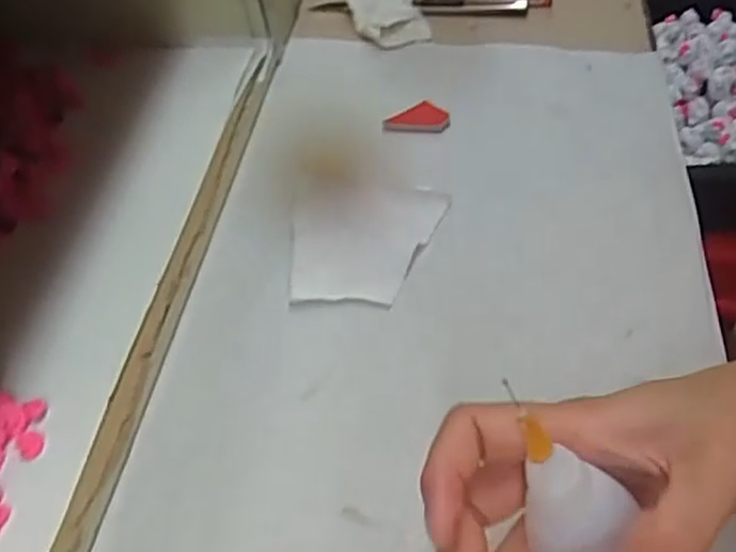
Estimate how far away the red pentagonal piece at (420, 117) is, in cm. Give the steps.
Opposite edges: (383, 122), (450, 122)
Actual span ~ 3.9 cm
Apparent span = 450 - 383 = 67 px
Focal length ~ 750 px
Distance from the camera = focal length * actual span / apparent span = 750 * 3.9 / 67 = 43.7 cm
